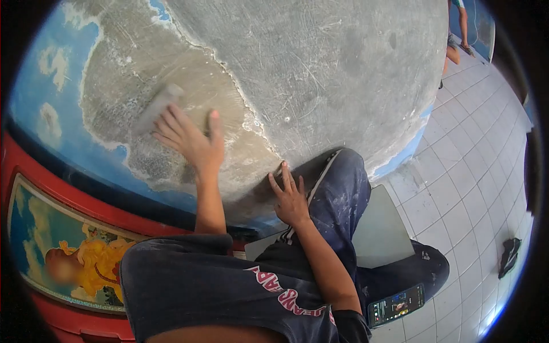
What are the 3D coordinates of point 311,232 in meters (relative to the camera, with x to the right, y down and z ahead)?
(0.097, 0.141, 0.389)

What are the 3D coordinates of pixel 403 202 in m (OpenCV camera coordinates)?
(0.726, 0.162, 0.742)

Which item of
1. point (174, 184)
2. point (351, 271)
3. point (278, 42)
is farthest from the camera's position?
point (174, 184)

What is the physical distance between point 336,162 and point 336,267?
276 millimetres

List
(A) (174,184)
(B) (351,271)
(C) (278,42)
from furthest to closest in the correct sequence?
(A) (174,184)
(B) (351,271)
(C) (278,42)

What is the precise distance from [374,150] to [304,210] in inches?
15.68

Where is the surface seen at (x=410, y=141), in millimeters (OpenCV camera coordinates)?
(670, -151, 629)

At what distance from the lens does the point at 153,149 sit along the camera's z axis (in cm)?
32.6

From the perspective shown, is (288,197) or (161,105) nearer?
(161,105)

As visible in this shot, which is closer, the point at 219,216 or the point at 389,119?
the point at 219,216

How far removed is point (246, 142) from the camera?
401 millimetres

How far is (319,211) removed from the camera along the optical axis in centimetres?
43.9

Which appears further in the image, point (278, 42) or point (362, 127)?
point (362, 127)

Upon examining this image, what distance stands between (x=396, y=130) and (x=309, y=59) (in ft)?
1.598

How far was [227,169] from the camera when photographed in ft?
1.533

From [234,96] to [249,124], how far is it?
0.254 feet

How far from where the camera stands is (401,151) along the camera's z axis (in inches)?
27.16

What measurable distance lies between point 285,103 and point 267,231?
0.890 meters

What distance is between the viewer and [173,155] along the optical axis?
357mm

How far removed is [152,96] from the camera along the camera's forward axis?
8.98 inches

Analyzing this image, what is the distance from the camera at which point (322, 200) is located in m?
0.444

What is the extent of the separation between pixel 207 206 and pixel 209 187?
0.044m

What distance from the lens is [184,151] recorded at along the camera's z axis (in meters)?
0.325
